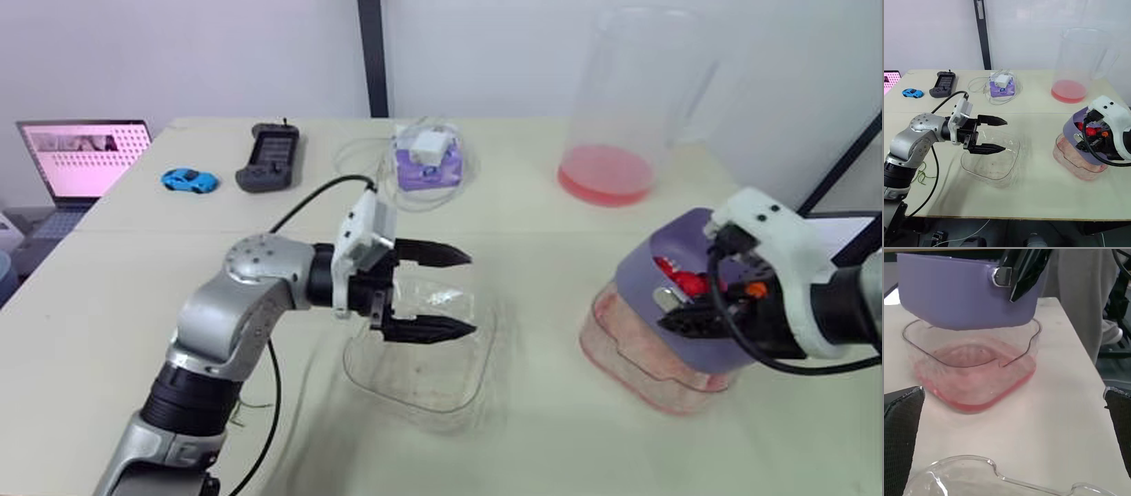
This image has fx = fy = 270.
Prompt: Which is the far one, the surface at x=1107, y=395 or the surface at x=901, y=466?
Response: surface at x=1107, y=395

Prompt: Tell which is farther away: the surface at x=1100, y=312 or the lilac colander at x=963, y=295.
Response: surface at x=1100, y=312

Prompt: Along the viewing direction, how far away is the surface at x=963, y=294 (inches)? Digits only.
Response: 10

Prompt: Please determine whether the surface at x=1029, y=256 is closer to the camera than the surface at x=910, y=391. (yes/no)
Response: No.

Prompt: How far away does the surface at x=1061, y=391 sit from the point where this was shot (inches)? Digits only.
Response: 14

